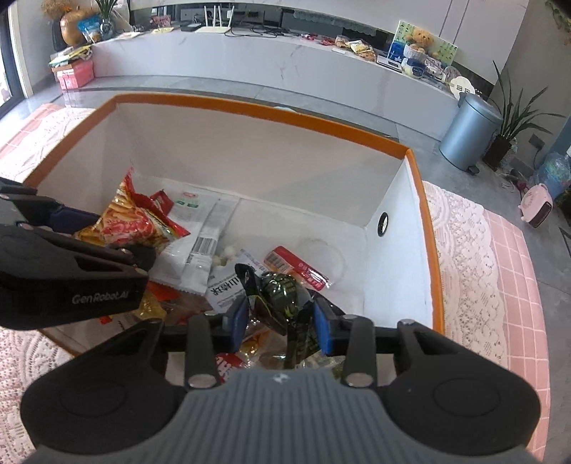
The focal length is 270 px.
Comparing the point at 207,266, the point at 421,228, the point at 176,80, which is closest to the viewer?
the point at 421,228

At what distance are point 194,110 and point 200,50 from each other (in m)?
1.47

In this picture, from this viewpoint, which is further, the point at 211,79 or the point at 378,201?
the point at 211,79

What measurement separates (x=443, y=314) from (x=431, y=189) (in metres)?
0.31

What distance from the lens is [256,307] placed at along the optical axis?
136 millimetres

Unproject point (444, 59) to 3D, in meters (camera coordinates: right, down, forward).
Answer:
(0.959, -1.068, 1.090)

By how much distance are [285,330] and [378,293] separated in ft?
0.37

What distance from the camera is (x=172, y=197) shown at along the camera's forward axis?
273mm

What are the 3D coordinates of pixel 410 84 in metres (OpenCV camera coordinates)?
(0.675, -0.823, 1.120)

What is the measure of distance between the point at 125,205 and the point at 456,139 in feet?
4.93

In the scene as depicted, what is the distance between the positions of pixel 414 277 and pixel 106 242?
196 mm

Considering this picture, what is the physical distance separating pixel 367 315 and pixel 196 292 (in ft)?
0.47

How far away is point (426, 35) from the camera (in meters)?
1.01

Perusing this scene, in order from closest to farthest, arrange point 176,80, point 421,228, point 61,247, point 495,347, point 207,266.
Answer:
point 61,247, point 421,228, point 207,266, point 495,347, point 176,80

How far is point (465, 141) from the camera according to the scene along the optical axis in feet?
3.56

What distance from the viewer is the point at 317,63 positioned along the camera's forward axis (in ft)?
3.88

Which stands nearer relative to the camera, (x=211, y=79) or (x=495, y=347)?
(x=495, y=347)

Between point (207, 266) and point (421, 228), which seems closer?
point (421, 228)

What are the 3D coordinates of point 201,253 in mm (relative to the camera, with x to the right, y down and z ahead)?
(-64, 10, 207)

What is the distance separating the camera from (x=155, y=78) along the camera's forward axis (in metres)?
1.35

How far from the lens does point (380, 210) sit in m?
0.25

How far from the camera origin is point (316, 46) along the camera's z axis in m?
1.14

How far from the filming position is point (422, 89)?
43.81 inches
